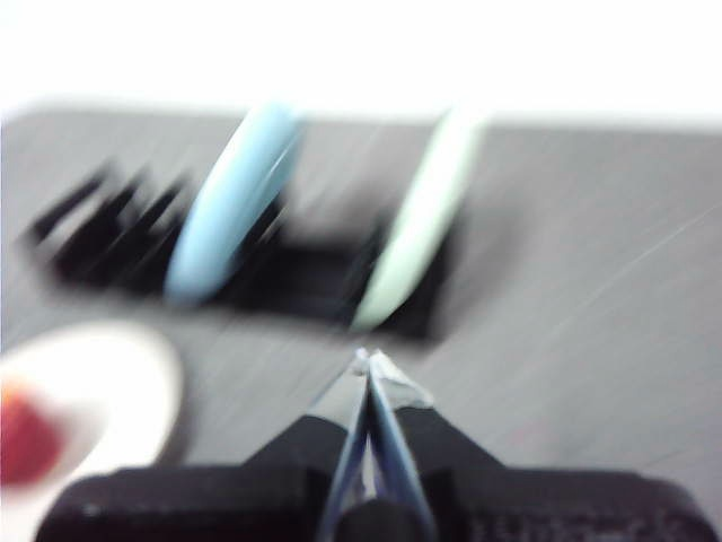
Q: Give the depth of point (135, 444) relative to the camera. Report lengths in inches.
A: 14.6 in
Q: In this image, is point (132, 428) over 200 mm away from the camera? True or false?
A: true
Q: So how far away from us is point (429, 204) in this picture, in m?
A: 0.320 m
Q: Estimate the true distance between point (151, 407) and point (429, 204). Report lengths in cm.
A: 25.9 cm
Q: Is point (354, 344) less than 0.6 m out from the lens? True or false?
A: true
